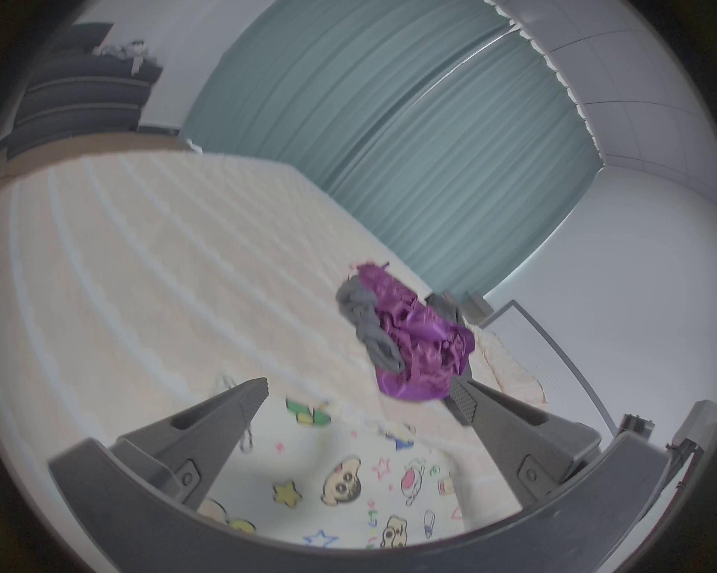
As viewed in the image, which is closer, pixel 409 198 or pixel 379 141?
pixel 379 141

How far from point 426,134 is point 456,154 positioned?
0.890 feet

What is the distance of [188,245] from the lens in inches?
7.96

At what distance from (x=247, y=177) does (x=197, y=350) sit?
54.3 cm

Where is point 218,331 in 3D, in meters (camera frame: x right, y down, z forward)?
(-0.143, 0.046, 0.170)

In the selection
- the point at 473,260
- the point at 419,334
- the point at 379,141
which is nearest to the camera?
the point at 419,334

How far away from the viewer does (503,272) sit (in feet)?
5.409

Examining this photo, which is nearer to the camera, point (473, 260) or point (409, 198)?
point (409, 198)

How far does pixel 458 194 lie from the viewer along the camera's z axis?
132.5cm

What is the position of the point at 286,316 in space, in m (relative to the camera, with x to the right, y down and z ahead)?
(-0.098, 0.041, 0.254)

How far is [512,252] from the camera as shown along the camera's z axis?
5.018 feet

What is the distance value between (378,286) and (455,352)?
21.4 centimetres

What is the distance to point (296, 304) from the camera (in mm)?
286

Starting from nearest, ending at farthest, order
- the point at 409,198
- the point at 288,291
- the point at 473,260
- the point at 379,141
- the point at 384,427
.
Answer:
the point at 384,427 < the point at 288,291 < the point at 379,141 < the point at 409,198 < the point at 473,260

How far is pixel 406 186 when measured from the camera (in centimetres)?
132.8

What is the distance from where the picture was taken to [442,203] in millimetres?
1377

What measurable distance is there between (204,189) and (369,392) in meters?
0.476

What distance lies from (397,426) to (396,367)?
9.2cm

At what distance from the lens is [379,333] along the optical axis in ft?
1.079

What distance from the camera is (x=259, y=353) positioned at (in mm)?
190

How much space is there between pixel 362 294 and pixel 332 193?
1.287m

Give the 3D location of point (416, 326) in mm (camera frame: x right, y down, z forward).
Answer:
(104, 70, 334)

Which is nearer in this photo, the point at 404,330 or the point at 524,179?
the point at 404,330
